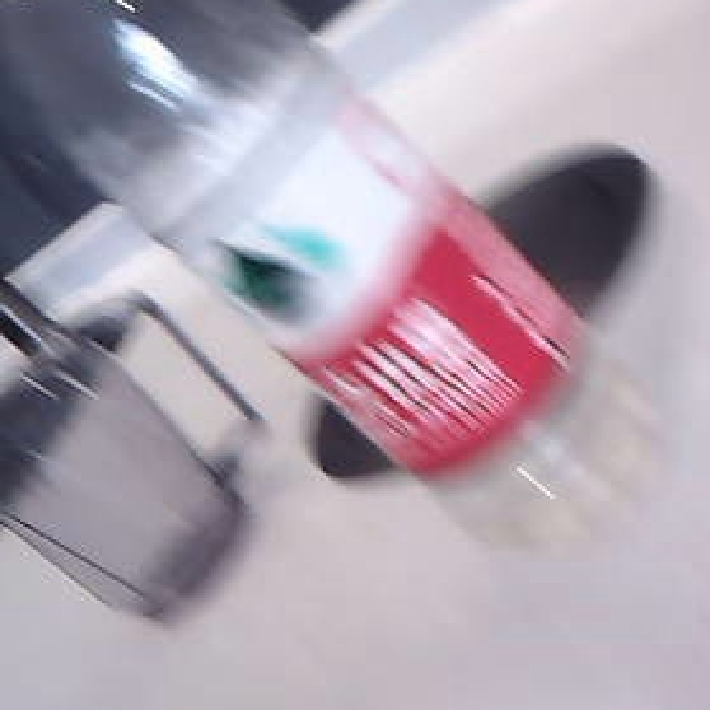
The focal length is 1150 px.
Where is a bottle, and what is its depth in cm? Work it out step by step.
Position in the image: (169, 72)
Edges: (131, 209), (307, 33)
Apparent span = sqrt((307 - 131)^2 + (209 - 33)^2) = 249 px
True span: about 5.7 cm
Depth = focal length * true span / apparent span = 1150 * 5.7 / 249 = 26.3 cm
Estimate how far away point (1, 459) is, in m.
0.42
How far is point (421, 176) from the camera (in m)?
0.27
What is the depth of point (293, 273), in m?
0.27
